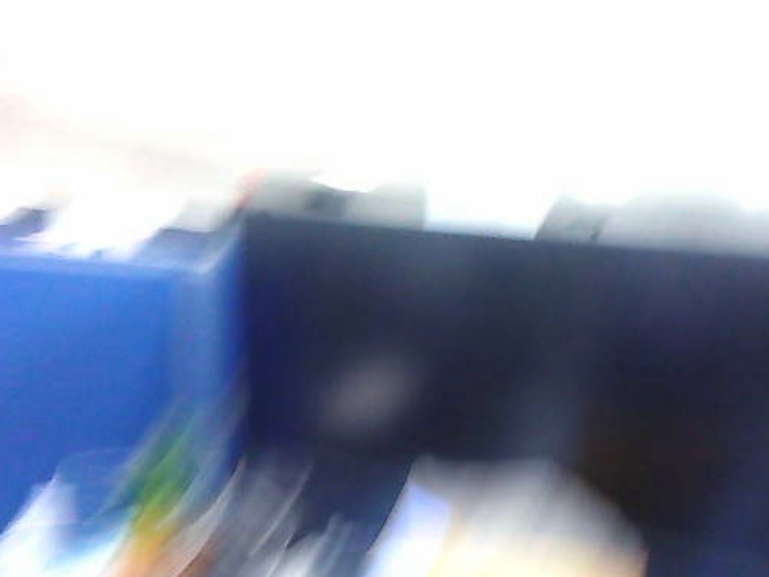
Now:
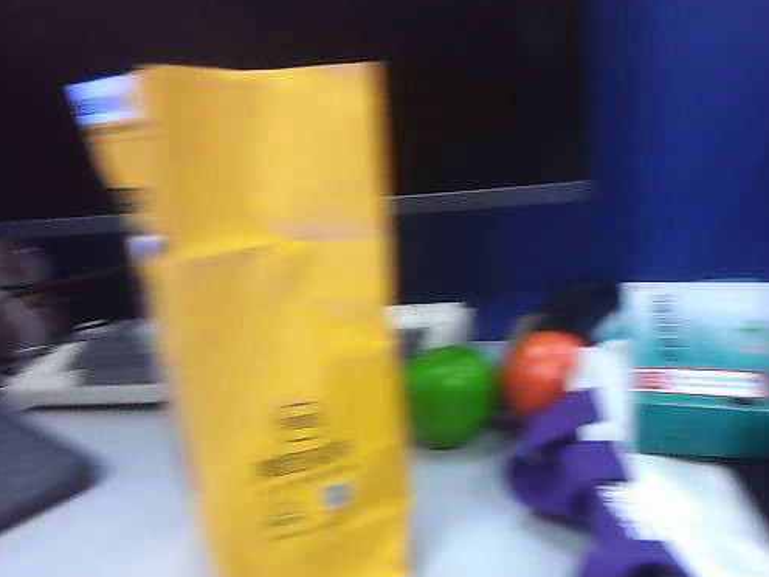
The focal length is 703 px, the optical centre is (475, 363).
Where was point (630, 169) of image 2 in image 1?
out of view
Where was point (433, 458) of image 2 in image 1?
out of view
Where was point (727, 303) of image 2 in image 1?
out of view
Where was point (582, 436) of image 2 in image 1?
out of view
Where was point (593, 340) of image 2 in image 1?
out of view
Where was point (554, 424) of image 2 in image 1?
out of view
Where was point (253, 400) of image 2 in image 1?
out of view
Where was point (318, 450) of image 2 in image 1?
out of view
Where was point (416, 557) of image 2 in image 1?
out of view
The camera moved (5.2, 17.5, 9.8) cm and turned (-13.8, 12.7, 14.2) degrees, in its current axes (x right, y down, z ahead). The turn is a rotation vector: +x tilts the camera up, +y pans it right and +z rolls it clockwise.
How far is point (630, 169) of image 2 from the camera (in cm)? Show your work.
Match in image 1: out of view, so can't triangulate
Depth by eye ≈ 66.9 cm
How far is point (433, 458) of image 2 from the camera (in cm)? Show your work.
Match in image 1: out of view, so can't triangulate
Depth by eye ≈ 54.6 cm
